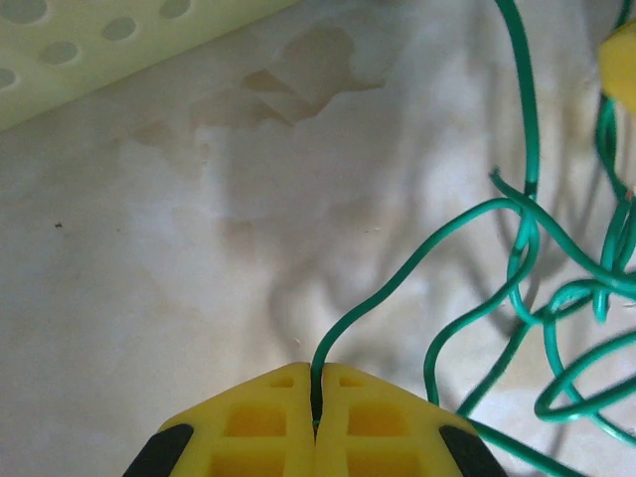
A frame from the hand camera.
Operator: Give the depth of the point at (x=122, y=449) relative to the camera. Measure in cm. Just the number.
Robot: 10.2
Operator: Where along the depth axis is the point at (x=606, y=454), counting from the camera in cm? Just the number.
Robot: 12.8
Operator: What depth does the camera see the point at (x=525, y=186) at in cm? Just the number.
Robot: 13.4
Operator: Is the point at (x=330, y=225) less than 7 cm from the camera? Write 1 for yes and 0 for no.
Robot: 0
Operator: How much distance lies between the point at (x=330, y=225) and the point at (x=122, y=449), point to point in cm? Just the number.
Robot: 8.4
